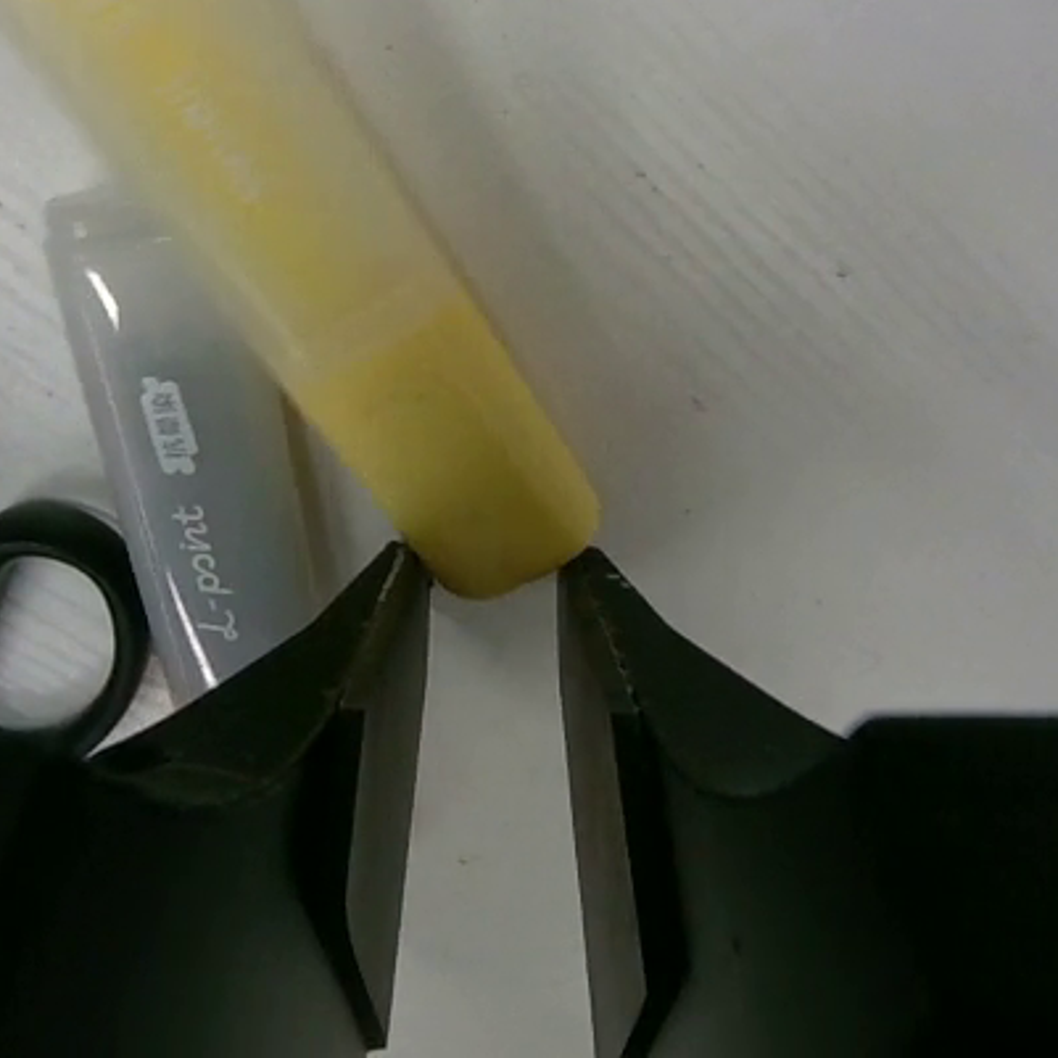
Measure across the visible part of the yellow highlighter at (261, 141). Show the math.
Real size: about 2.3 cm
Edge pixels: (163, 211), (336, 89)
Apparent size = sqrt((336 - 163)^2 + (211 - 89)^2) = 212 px
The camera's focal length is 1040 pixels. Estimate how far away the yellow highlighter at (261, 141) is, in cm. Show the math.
Distance = focal length * real size / apparent size = 1040 * 2.3 / 212 = 11.3 cm
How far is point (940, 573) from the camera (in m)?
0.158
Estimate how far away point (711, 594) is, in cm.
15.7
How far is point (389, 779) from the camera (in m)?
0.106
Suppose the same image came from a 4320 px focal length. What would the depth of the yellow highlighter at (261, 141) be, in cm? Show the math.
Distance = focal length * real size / apparent size = 4320 * 2.3 / 212 = 46.9 cm
